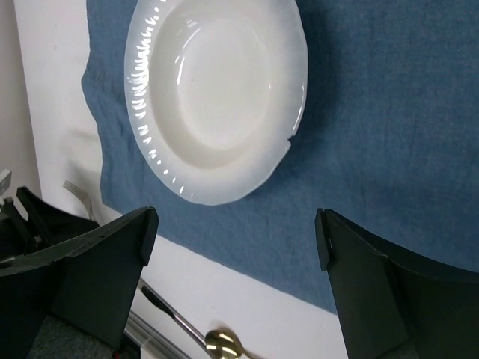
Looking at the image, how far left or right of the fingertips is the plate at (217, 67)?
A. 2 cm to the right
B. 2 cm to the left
B
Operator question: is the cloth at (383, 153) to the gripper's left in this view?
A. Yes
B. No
B
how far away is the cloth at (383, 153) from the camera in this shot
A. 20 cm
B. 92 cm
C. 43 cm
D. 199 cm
A
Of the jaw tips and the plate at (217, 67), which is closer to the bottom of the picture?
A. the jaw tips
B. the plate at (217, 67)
A
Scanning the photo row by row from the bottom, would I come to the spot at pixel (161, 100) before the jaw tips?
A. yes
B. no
B
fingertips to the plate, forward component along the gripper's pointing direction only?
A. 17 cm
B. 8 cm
A
